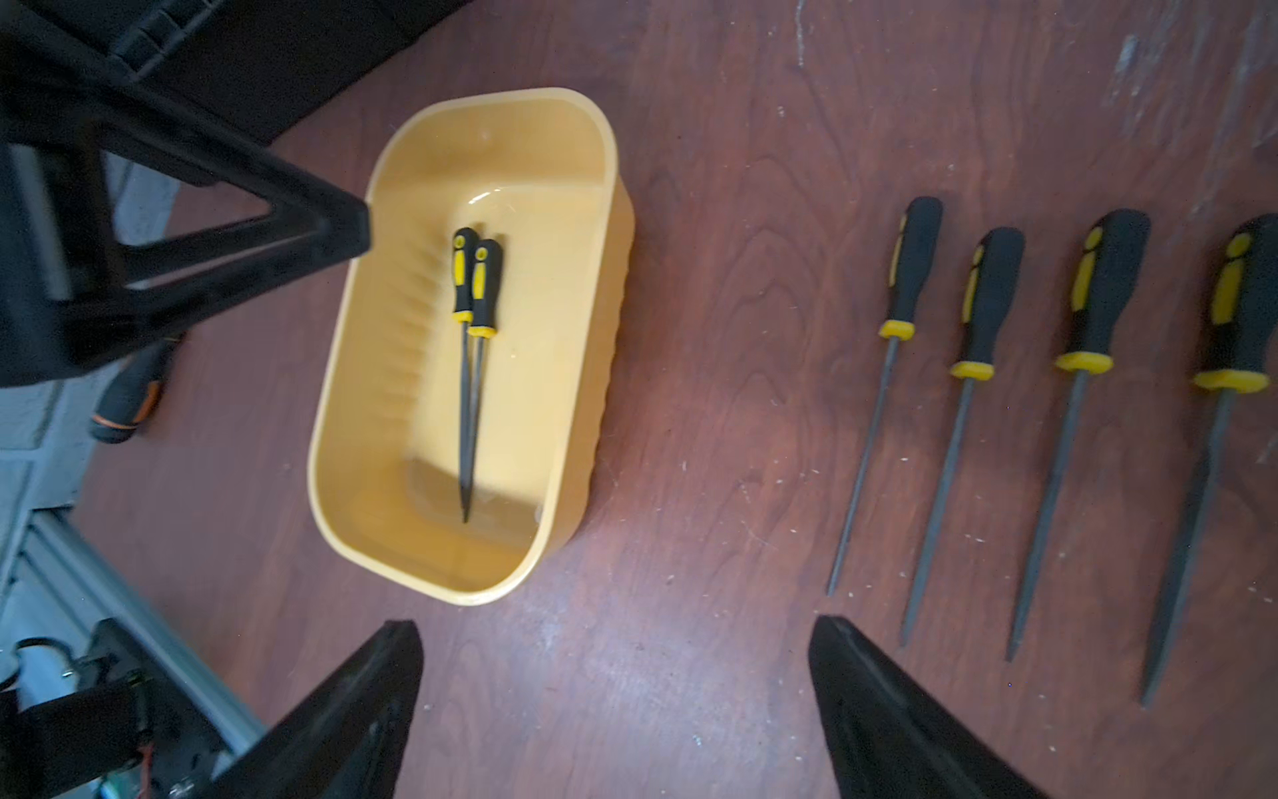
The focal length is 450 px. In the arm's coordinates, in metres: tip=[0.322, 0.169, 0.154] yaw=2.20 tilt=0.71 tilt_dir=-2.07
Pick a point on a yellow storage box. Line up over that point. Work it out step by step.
Yellow storage box: at (503, 164)
Where the gripper would land: (718, 546)
Error right in the image ≈ -0.130 m
Error up in the image ≈ 0.218 m
Image right, in the arm's axes = (cos(yaw), sin(yaw)) = (cos(2.20), sin(2.20)) = (-0.589, 0.808)
Image up, in the arm's axes = (-sin(yaw), cos(yaw)) = (-0.808, -0.589)
Move = error right × image right + error up × image up = -0.130 × (-0.589, 0.808) + 0.218 × (-0.808, -0.589) = (-0.100, -0.233) m
Target = tip + move = (0.322, 0.169) + (-0.100, -0.233) = (0.222, -0.064) m
Distance to move = √((-0.100)² + (-0.233)²) = 0.254 m
Lined up to begin with (within 0.02 m)? 0.254 ≥ 0.02, so no
